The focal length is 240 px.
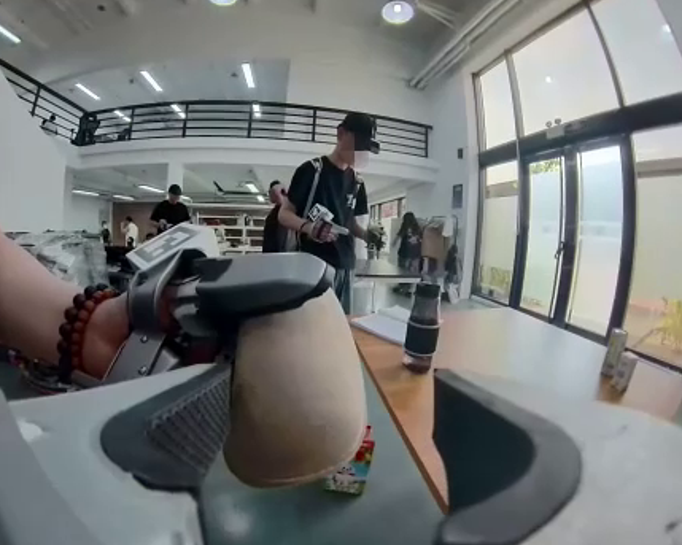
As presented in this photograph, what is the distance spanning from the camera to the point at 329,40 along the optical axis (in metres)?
3.62

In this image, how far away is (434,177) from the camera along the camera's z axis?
4700 mm

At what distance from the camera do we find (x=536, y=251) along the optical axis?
9.846 feet

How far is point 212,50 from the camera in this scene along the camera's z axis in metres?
3.08

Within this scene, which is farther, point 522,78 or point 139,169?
point 139,169

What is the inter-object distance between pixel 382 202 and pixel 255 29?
16.137 ft

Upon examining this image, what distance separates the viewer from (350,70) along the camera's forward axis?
3944 millimetres

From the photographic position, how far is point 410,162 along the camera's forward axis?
4.51 m

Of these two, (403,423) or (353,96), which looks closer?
(403,423)

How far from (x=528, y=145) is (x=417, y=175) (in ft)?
7.25

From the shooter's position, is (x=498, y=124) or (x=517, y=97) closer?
(x=517, y=97)

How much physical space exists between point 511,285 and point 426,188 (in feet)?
8.93

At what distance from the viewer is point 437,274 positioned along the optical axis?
14.200ft

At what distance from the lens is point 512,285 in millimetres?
3347

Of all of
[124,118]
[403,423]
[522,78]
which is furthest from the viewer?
[124,118]

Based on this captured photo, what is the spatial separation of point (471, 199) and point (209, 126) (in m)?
5.08

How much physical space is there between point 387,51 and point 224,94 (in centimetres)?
359.8

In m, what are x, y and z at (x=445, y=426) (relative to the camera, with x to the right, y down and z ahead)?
(0.037, 0.055, 0.075)

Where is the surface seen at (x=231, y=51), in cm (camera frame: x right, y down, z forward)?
(-208.0, -419.1, 320.9)

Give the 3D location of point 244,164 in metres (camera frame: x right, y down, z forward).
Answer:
(-1.776, -1.964, 3.913)

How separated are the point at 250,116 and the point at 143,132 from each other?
2185 millimetres

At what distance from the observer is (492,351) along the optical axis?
2.467ft

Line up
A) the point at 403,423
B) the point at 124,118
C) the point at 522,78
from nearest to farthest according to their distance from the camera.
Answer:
the point at 403,423, the point at 522,78, the point at 124,118
